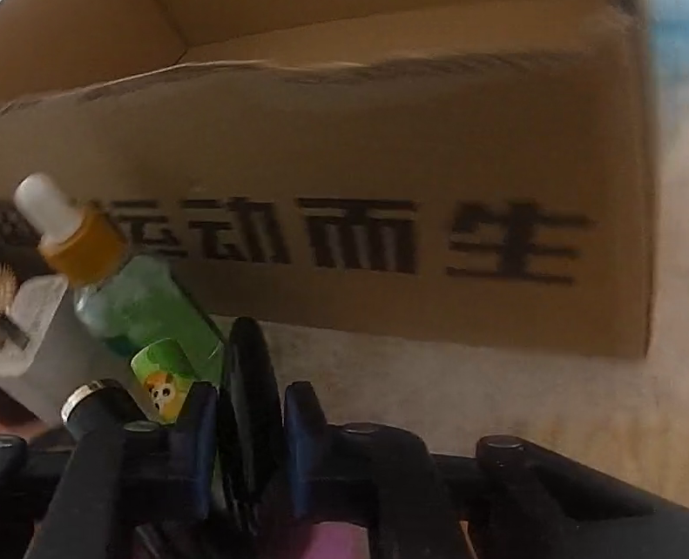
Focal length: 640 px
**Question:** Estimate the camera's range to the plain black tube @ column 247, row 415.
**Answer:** About 13.2cm.

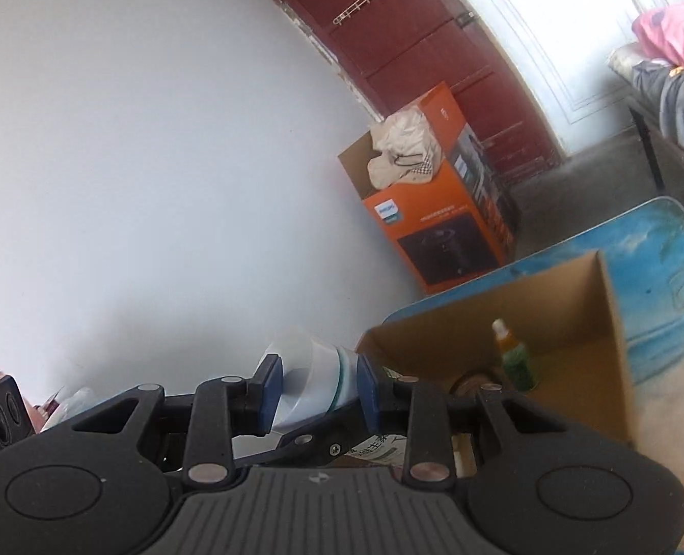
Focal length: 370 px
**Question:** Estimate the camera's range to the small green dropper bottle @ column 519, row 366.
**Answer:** About 34.5cm.

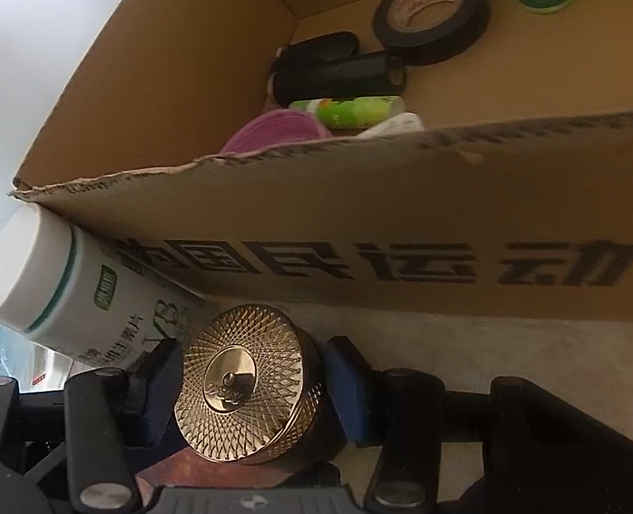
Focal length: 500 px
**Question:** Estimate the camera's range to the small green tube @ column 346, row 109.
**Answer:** About 22.7cm.

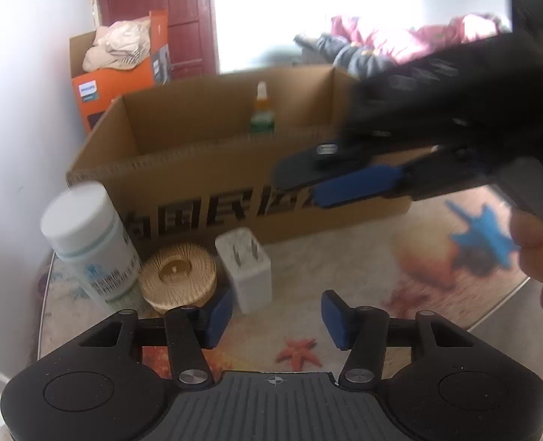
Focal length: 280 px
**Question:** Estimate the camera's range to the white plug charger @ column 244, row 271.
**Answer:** About 17.3cm.

